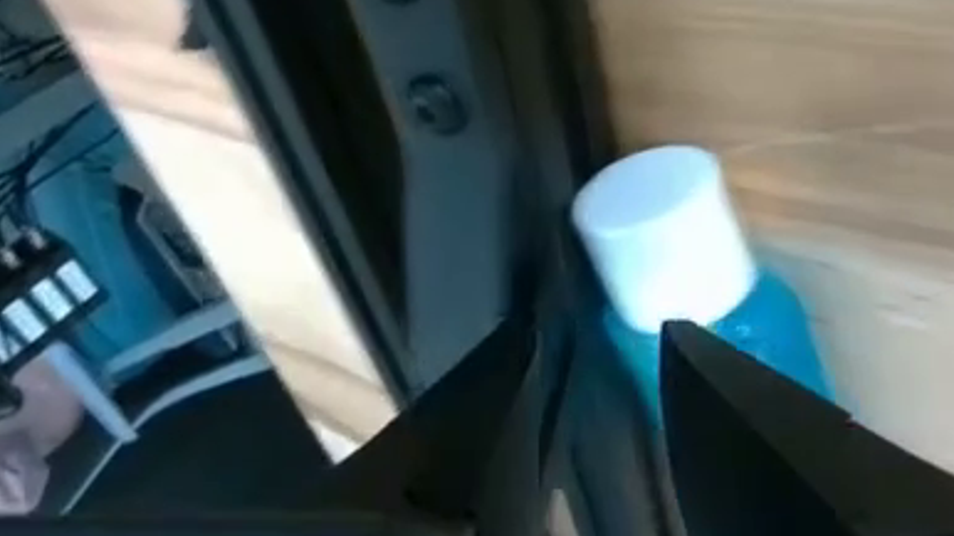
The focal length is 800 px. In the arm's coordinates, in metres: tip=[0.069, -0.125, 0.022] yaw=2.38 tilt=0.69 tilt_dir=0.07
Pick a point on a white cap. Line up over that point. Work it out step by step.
White cap: at (653, 206)
Spot straight below the gripper: (635, 289)
Offset right in the image ≈ -0.001 m
Offset up in the image ≈ 0.011 m
Image right, in the arm's axes = (cos(yaw), sin(yaw)) = (cos(2.38), sin(2.38)) = (-0.724, 0.690)
Image up, in the arm's axes = (-sin(yaw), cos(yaw)) = (-0.690, -0.724)
Move = offset right * image right + offset up * image up = -0.001 * (-0.724, 0.690) + 0.011 * (-0.690, -0.724) = (-0.007, -0.009) m
Target = tip + move = (0.069, -0.125) + (-0.007, -0.009) = (0.062, -0.134) m
Distance to move = sqrt((-0.007)^2 + (-0.009)^2) = 0.011 m
Lined up already (within 0.02 m)? 0.011 < 0.02, so yes
